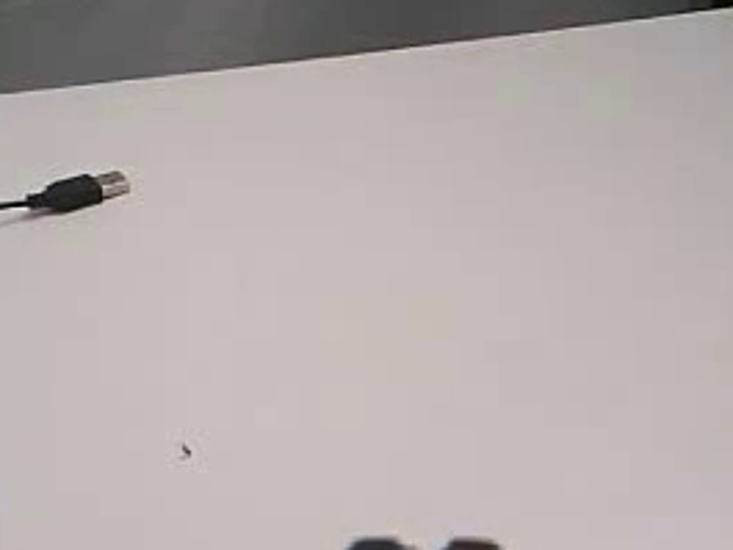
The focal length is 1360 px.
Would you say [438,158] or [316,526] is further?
[438,158]

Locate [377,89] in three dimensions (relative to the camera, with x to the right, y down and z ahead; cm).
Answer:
(0.5, -8.8, 65.5)

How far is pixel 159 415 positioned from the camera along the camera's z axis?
0.441m

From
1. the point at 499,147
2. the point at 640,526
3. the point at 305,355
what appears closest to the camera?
the point at 640,526

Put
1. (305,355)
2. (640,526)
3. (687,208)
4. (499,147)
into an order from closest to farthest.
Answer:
(640,526)
(305,355)
(687,208)
(499,147)

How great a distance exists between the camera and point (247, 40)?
1.128 metres

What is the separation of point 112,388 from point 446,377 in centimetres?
11.1

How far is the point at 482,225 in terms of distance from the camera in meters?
0.533

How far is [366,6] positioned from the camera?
114.4 centimetres

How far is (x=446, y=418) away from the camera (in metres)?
0.430

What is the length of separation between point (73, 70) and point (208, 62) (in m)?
0.108

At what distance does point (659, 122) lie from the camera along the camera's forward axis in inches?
23.75

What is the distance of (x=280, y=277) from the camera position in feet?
1.675

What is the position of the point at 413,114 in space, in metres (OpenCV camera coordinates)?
(0.022, -0.074, 0.628)

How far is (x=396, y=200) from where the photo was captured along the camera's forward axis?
0.556m

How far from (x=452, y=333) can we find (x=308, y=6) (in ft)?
2.314

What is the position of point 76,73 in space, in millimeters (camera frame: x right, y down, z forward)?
(-231, -160, 1102)

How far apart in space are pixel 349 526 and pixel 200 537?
0.141 ft

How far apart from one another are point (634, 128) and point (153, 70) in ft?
1.975

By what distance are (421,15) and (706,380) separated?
0.771 meters

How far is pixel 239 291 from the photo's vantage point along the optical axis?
503 mm

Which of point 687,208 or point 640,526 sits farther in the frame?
point 687,208

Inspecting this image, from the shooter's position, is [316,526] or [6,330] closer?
[316,526]
